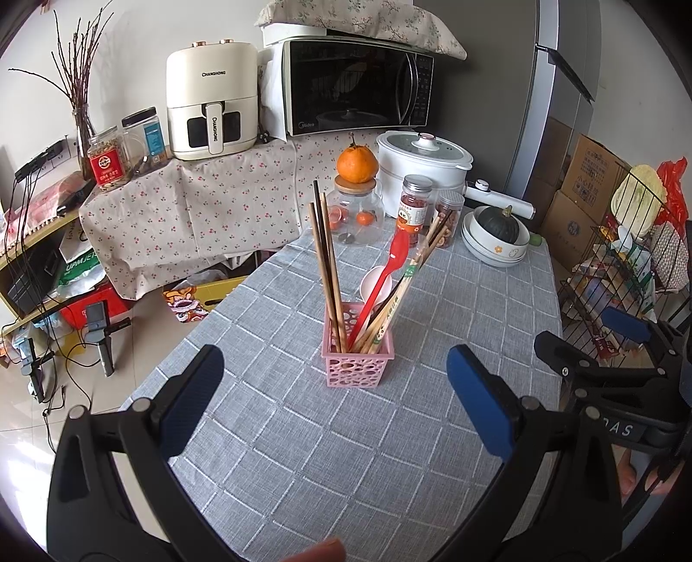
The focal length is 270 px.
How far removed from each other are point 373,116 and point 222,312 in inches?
24.34

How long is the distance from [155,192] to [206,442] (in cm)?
54.6

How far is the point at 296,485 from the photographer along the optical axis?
0.239m

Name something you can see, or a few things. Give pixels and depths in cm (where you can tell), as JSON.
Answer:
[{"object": "white spoon", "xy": [371, 280], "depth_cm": 30.0}, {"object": "glass jar", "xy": [355, 212]}, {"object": "grey checked tablecloth", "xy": [346, 453], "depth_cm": 27.3}, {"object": "pink perforated holder", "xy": [357, 365], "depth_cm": 29.1}]

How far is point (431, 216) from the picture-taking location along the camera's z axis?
21.42 inches

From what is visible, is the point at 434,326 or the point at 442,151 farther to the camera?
the point at 442,151

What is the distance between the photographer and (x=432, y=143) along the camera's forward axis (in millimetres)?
538

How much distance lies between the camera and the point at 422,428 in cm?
29.3

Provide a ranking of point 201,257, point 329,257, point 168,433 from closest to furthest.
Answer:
point 168,433 < point 329,257 < point 201,257

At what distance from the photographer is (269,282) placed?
47.5 centimetres

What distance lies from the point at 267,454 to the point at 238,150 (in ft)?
2.075

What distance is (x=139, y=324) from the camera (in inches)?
26.49

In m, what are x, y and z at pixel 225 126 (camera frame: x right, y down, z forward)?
(-0.251, -0.339, 0.515)

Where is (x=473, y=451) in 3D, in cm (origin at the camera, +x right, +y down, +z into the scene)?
(18.8, 24.1, 26.0)

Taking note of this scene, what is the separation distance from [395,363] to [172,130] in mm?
688

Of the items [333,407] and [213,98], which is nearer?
[333,407]

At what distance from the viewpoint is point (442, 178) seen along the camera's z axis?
1.658ft

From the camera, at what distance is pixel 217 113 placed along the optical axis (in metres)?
0.443
